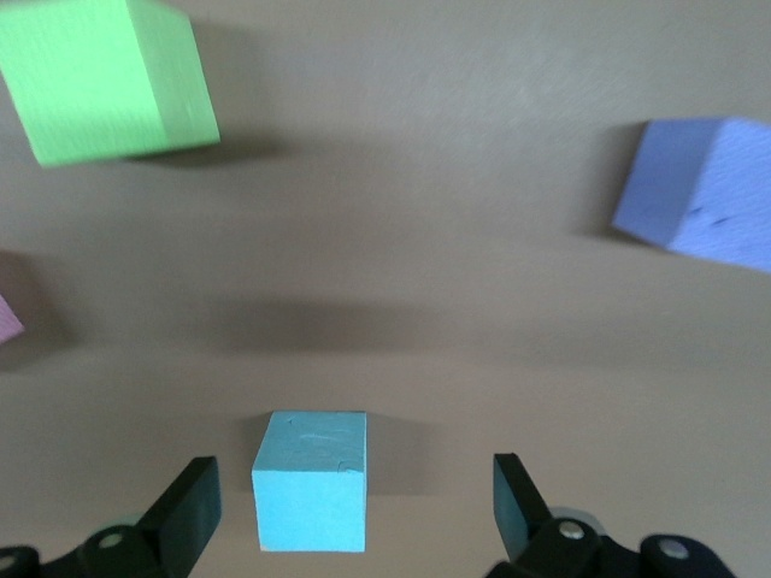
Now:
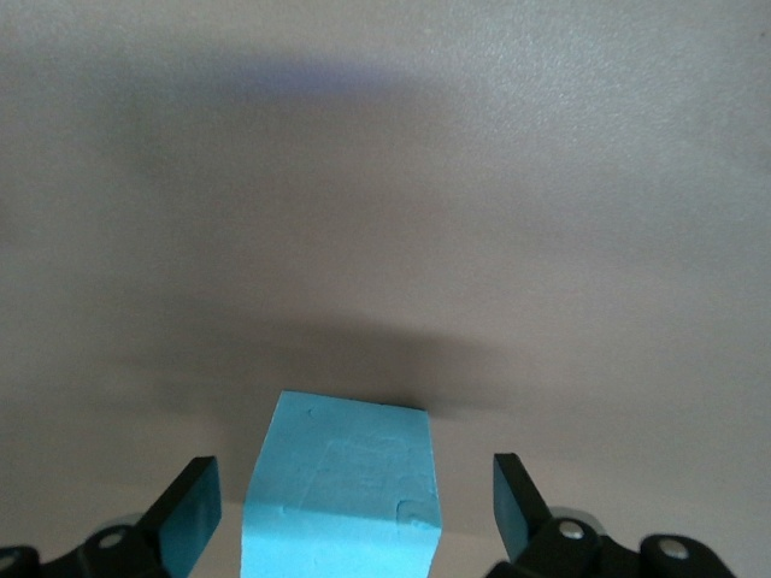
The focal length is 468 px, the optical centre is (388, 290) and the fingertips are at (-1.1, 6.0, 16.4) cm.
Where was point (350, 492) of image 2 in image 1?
[312, 460]
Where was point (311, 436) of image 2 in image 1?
[291, 434]
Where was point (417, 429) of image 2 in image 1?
[357, 423]
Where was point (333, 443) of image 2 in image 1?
[304, 436]
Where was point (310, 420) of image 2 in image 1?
[290, 425]
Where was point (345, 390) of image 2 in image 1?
[312, 408]
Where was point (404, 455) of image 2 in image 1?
[346, 438]
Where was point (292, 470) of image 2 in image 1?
[279, 452]
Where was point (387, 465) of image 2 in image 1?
[335, 444]
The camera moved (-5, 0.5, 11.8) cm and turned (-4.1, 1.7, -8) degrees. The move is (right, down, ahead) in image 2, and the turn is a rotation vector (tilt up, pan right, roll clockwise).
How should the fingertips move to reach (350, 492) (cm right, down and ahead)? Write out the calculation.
Match in image 1: (312, 460)
Lens distortion: small
Corrected for the turn = (312, 460) rotated by (4.1, -1.7, 8) degrees = (279, 411)
Parallax in y = 411 - 492 = -81 px
Pixels from centre = 411 - 290 = 121 px
Depth = (focal length * move down - pixels from centre * move ahead) / parallax = (468 * 0.5 - 121 * 11.8) / (-81) = (234 - 1427.8) / (-81) = -1193.8 / (-81) = 14.7 cm
Right of the camera = (x - centre x) * depth / focal length = (350 - 388) * 14.7 / 468 = -1.2 cm
Down from the camera = (y - centre y) * depth / focal length = (492 - 290) * 14.7 / 468 = 6.3 cm
From the fingertips = (right, down, depth) - fingertips = (-1.2, 6.3, 14.7) - (-1.1, 6.0, 16.4) = (-0.1, 0.3, -1.7) cm
Between the fingers? yes
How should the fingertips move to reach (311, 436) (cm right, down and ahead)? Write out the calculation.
Match in image 1: (291, 434)
Lens distortion: small
Corrected for the turn = (291, 434) rotated by (4.1, -1.7, 8) degrees = (262, 383)
Parallax in y = 383 - 436 = -53 px
Pixels from centre = 383 - 290 = 93 px
Depth = (focal length * move down - pixels from centre * move ahead) / parallax = (468 * 0.5 - 93 * 11.8) / (-53) = (234 - 1097.4) / (-53) = -863.4 / (-53) = 16.3 cm
Right of the camera = (x - centre x) * depth / focal length = (311 - 388) * 16.3 / 468 = -2.7 cm
Down from the camera = (y - centre y) * depth / focal length = (436 - 290) * 16.3 / 468 = 5.1 cm
From the fingertips = (right, down, depth) - fingertips = (-2.7, 5.1, 16.3) - (-1.1, 6.0, 16.4) = (-1.6, -0.9, -0.1) cm
Between the fingers? yes
